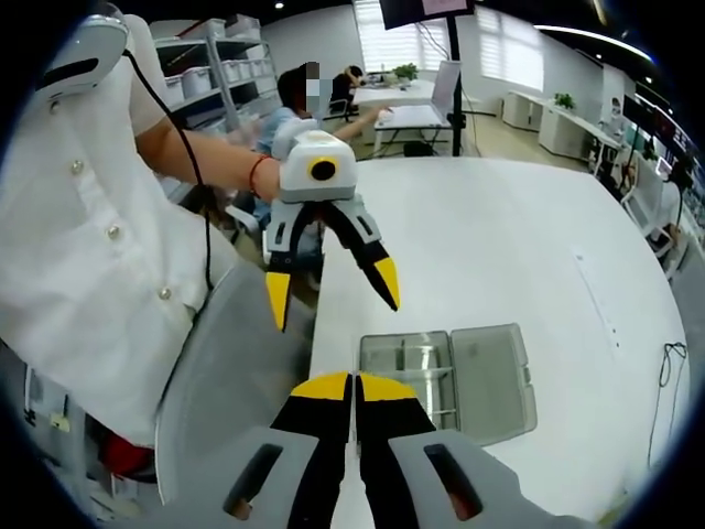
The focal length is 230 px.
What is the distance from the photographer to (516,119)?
9.292 feet

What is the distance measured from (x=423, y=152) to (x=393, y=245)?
1.623m

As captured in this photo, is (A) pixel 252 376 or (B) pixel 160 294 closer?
(B) pixel 160 294

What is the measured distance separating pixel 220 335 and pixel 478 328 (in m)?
0.339

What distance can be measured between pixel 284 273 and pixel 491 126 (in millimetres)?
4516

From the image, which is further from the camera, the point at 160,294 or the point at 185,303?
the point at 185,303

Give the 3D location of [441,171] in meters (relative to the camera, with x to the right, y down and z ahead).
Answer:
(0.265, -0.297, 0.624)

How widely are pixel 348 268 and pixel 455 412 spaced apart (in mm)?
306

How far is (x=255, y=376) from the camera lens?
0.280m

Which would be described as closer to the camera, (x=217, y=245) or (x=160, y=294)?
(x=160, y=294)

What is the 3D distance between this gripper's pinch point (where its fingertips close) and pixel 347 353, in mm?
214

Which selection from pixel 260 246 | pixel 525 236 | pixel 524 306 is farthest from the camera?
pixel 260 246

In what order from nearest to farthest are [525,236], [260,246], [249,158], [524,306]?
[249,158] → [524,306] → [525,236] → [260,246]

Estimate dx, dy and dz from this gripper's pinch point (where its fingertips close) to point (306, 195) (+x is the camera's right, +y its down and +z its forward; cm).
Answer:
(-5.0, -13.5, 9.3)

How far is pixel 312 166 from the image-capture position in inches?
7.40

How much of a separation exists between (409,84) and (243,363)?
3.212 meters

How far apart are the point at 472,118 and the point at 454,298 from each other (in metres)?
4.587

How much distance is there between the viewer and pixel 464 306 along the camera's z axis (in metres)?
0.346

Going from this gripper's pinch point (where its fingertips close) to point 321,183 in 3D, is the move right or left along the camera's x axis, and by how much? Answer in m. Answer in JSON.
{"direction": "left", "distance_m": 0.034}

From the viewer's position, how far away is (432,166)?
2.127 feet

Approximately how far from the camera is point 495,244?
418 millimetres

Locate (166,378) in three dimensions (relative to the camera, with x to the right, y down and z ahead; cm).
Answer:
(-19.9, 11.6, 16.8)

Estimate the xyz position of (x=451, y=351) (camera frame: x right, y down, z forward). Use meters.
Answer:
(0.124, 0.103, 0.266)

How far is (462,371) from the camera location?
25.7cm

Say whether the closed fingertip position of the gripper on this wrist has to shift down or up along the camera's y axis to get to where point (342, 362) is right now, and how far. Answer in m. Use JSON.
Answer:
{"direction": "down", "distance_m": 0.073}

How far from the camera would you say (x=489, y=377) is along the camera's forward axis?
9.71 inches

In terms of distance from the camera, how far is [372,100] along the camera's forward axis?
64.29 inches
